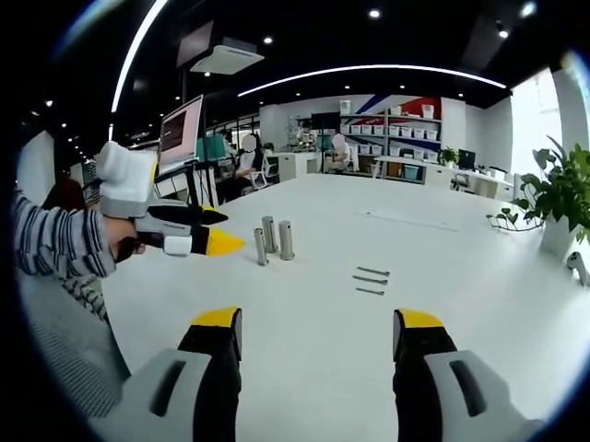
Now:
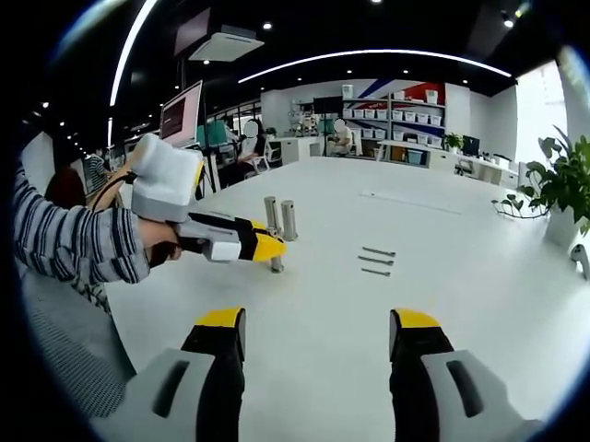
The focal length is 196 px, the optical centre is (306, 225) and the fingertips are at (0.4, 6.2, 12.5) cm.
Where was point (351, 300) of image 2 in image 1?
[346, 318]
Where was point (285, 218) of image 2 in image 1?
[282, 238]
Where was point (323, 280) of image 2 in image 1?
[318, 298]
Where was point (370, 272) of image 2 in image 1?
[364, 292]
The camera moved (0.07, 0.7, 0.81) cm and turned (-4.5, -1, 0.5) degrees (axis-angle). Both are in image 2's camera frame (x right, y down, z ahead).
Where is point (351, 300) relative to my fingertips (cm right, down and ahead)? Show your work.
In image 1: (346, 318)
Lens distortion: small
Without the rotation = (346, 318) rotated by (4.5, 1, -0.5) degrees = (349, 300)
Parallax in x = 349 - 351 = -2 px, too small to triangulate
Depth ~ 20.4 cm
Right of the camera ~ 5.0 cm
Down from the camera ~ 8.5 cm
Offset = (right, down, depth) - fingertips = (5.0, 8.5, 20.4) - (0.4, 6.2, 12.5) = (4.6, 2.3, 7.9) cm
Between the fingers? no
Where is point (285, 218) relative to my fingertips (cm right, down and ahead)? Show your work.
In image 1: (282, 238)
Lens distortion: small
Without the rotation = (282, 238) rotated by (4.5, 1, -0.5) degrees = (286, 223)
Parallax in y = 223 - 218 = 5 px, too small to triangulate
Depth ~ 30.7 cm
Right of the camera = (x - centre x) * depth / focal length = (285 - 306) * 30.7 / 196 = -3.3 cm
Down from the camera = (y - centre y) * depth / focal length = (218 - 225) * 30.7 / 196 = -1.1 cm
Offset = (right, down, depth) - fingertips = (-3.3, -1.1, 30.7) - (0.4, 6.2, 12.5) = (-3.7, -7.3, 18.2) cm
Between the fingers? no
